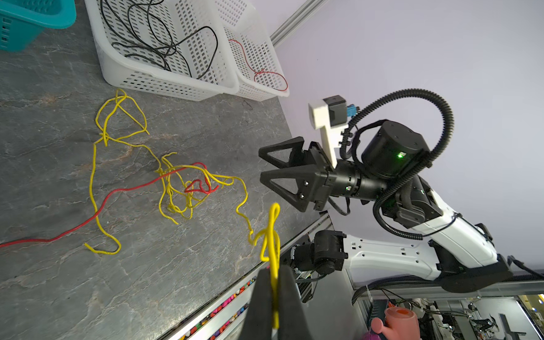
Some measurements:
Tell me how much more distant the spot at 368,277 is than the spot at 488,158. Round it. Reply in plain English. Relative to the camera, the spot at 368,277 is deeper than the spot at 488,158 by 20 cm.
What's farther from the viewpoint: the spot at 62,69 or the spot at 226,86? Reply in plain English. Comparing how far the spot at 62,69 and the spot at 226,86 are from the camera, the farther is the spot at 226,86.
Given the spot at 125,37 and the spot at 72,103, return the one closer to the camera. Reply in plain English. Comparing the spot at 125,37 and the spot at 72,103, the smaller distance from the camera belongs to the spot at 72,103.
